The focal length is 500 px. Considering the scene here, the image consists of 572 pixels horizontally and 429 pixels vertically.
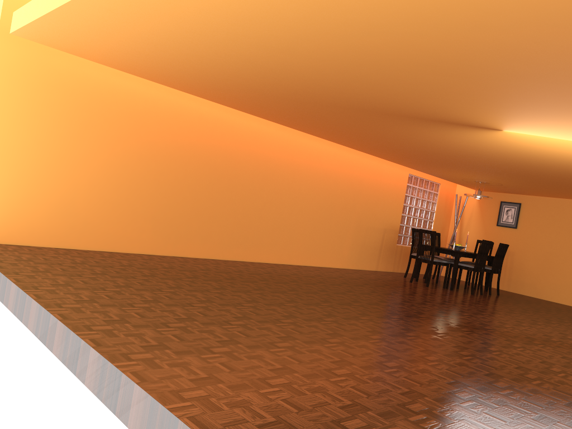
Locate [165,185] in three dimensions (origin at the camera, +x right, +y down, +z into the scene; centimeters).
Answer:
(-132, -32, 539)

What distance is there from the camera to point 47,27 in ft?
11.6

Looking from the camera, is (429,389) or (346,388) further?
(429,389)

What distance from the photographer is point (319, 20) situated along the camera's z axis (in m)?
2.55

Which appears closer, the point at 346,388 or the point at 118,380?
the point at 118,380

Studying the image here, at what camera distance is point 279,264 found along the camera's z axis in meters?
6.62

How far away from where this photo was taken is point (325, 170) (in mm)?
7078

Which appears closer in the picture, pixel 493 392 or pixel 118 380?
pixel 118 380

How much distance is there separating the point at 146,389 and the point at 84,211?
346 centimetres

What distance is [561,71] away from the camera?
8.77 ft

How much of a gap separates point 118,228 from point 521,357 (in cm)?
384

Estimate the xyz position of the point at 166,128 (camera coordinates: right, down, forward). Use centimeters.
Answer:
(-128, -93, 533)

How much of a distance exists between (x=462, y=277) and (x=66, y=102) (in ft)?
24.6

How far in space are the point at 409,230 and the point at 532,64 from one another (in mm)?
6248

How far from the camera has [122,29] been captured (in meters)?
3.28

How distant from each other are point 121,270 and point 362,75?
2.48 meters

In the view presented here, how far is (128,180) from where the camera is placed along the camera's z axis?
511cm

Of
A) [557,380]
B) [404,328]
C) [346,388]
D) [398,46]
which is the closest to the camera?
[346,388]

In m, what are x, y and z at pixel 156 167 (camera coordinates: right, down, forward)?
(-1.38, -0.51, 5.30)

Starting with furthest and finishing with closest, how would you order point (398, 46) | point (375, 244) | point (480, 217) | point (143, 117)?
point (480, 217)
point (375, 244)
point (143, 117)
point (398, 46)

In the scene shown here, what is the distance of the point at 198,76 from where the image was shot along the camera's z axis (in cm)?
418

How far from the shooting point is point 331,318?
362 cm

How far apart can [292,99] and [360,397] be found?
297cm
